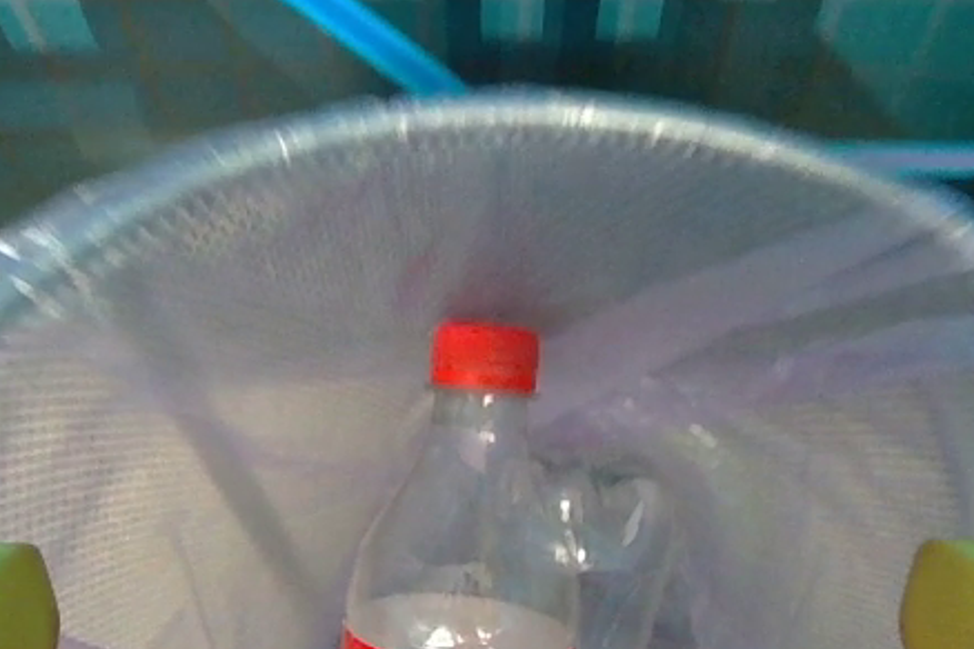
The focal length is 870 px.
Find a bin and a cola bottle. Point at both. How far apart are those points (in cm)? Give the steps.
Bin: at (161, 383), depth ≈ 21.5 cm
Cola bottle: at (463, 601), depth ≈ 21.7 cm
Difference in the image plane ≈ 9.3 cm
Depth difference = 21.7 − 21.5 = 0.2 cm
Straight-line distance = √(difference in the image plane² + depth difference²) = √(9.3² + 0.2²) = 9.3 cm
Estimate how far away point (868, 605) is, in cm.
23.4
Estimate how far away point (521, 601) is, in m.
0.221
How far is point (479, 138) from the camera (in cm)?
19.3
